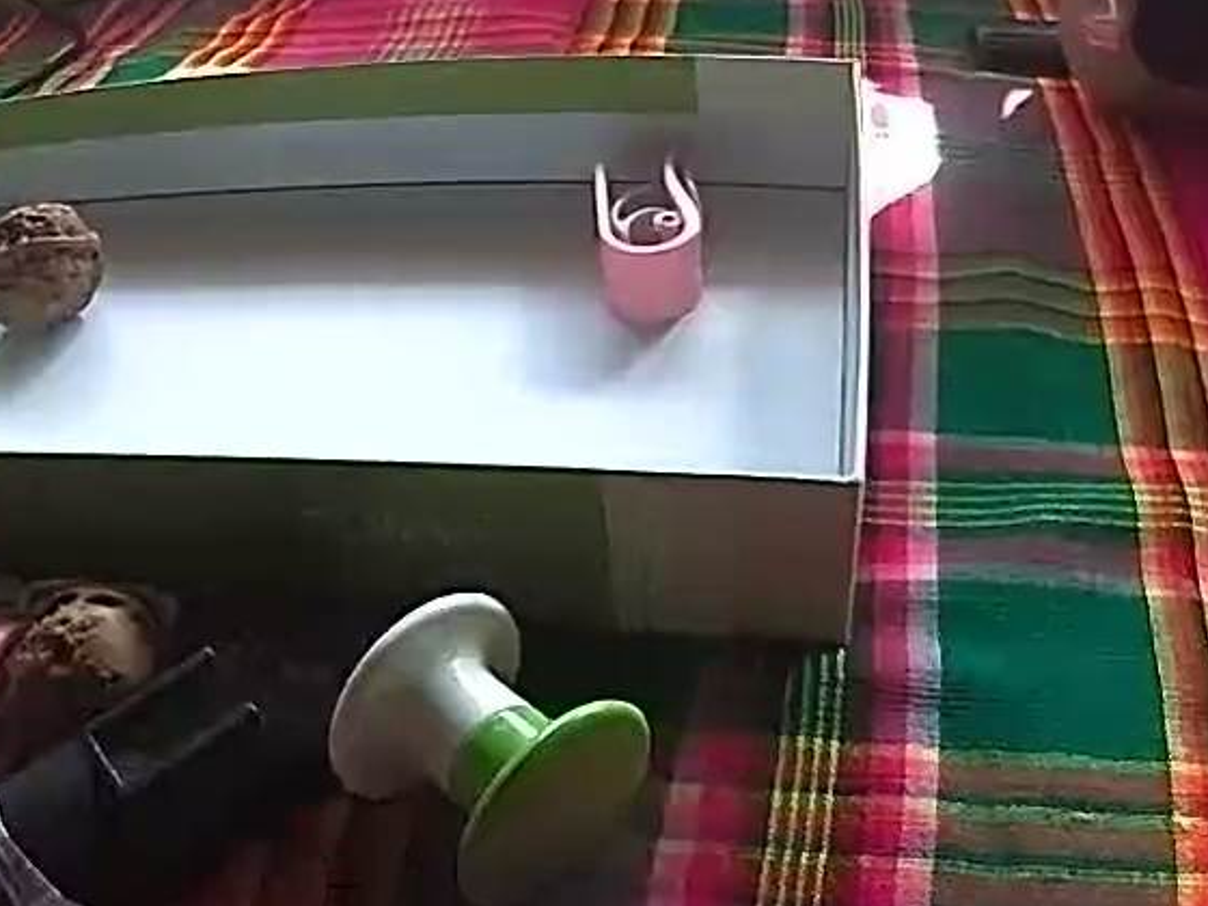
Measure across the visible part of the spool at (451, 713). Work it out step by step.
Real span ≈ 4.0 cm
Endpoints: (373, 643), (593, 840)
Span in pixels = √((593 − 373)² + (840 − 643)²) = 295 px
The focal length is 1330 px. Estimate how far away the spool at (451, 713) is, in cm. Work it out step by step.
Depth = focal length × real span ÷ span in pixels = 1330 × 4.0 ÷ 295 = 18.0 cm
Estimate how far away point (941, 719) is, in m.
0.200
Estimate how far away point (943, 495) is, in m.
0.235
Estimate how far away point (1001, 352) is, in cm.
26.2
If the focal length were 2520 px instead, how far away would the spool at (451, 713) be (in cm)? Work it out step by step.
Depth = focal length × real span ÷ span in pixels = 2520 × 4.0 ÷ 295 = 34.2 cm
